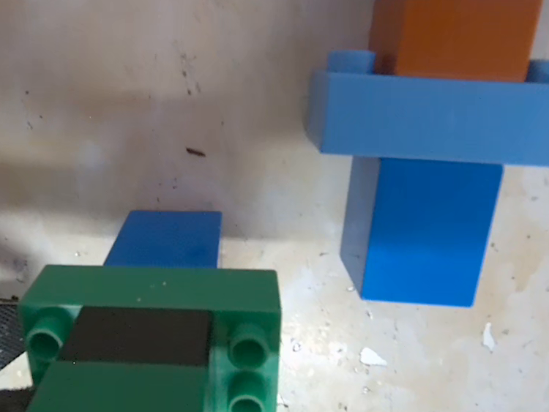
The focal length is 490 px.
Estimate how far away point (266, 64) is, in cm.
15.5
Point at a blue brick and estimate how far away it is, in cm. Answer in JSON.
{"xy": [421, 206], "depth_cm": 13.3}
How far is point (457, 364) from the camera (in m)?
0.181
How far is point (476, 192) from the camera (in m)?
0.131
